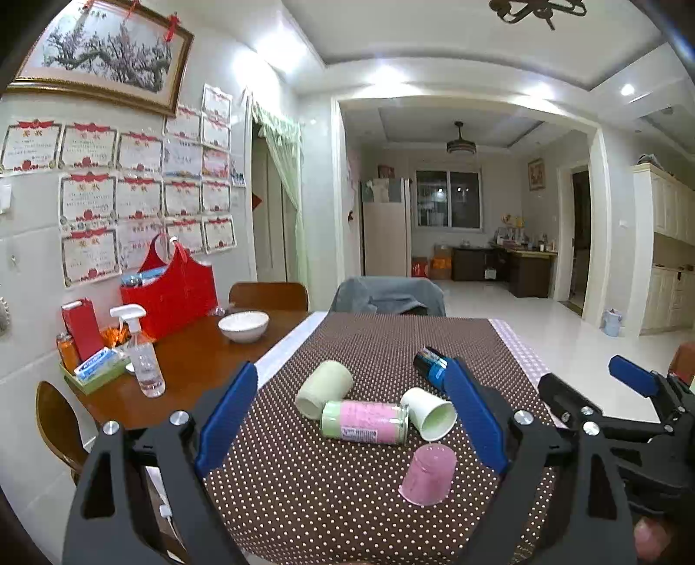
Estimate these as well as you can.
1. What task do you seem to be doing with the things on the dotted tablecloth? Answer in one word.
Tidying
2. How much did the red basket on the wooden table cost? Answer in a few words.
Can't tell from the photo.
3. Depth check: which is nearer the camera, the dotted brown tablecloth at pixel (369, 500) or the blue can at pixel (430, 363)?
the dotted brown tablecloth
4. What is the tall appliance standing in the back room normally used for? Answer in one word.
Refrigeration
